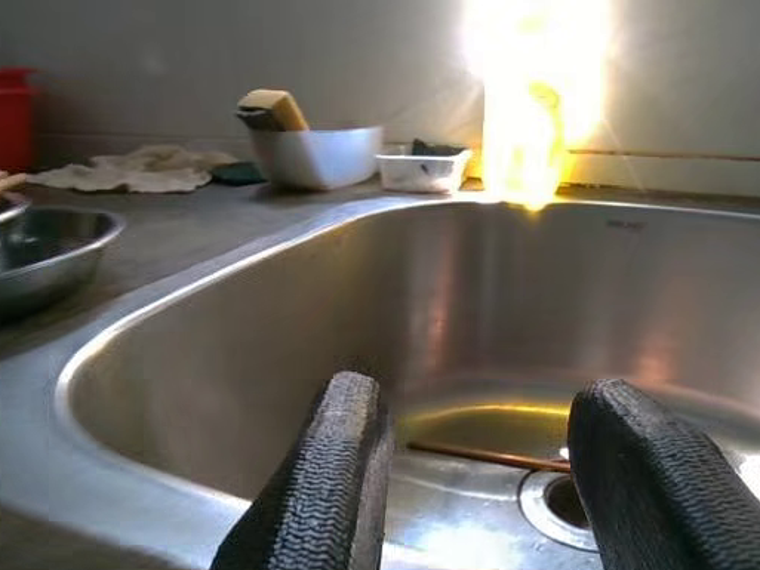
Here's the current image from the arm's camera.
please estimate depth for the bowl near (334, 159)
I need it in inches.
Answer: The bowl near (334, 159) sits about 21.1 inches away.
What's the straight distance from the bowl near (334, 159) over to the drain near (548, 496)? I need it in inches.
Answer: The distance is about 13.4 inches.
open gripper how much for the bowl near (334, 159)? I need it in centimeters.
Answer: It's about 5.2 centimeters across.
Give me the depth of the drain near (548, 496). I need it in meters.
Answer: Its depth is about 0.465 meters.
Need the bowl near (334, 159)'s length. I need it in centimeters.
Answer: That's around 10.5 centimeters.
